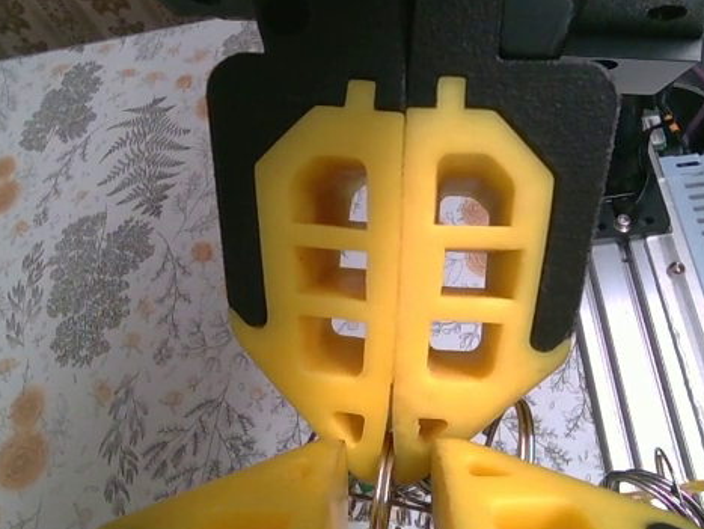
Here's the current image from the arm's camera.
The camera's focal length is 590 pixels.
is the spot at pixel column 626, row 86 closer than 7 centimetres to the camera
No.
In three-dimensional space, how far apart are the spot at pixel column 546, row 175 and the spot at pixel column 626, row 86? Round it. Spell it out.
Six centimetres.
Identify whichever of the spot at pixel column 14, row 344 and the spot at pixel column 555, row 526 lies farther from the camera.
The spot at pixel column 14, row 344.
How much farther off is the spot at pixel column 168, row 137 than the spot at pixel column 275, row 119? Round it. Spell it out.
Fifty-two centimetres.
Could you work out the distance between the spot at pixel column 275, row 119 and the spot at pixel column 148, row 513? Round it. Spell it out.
Five centimetres.
how far away is the spot at pixel column 148, row 513 from the camera in this shot
Round it. Spell it out.
Seven centimetres.
